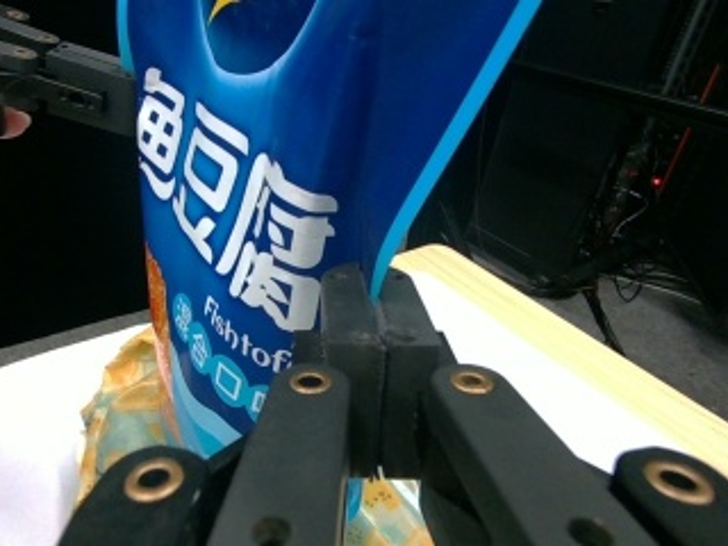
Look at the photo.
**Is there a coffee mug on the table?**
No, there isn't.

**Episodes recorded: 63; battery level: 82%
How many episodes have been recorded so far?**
63 episodes

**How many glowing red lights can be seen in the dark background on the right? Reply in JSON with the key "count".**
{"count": 1}

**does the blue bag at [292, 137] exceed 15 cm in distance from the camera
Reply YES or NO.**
NO

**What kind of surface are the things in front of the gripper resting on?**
They are on a white tabletop with a pale yellow, wood-like edge.

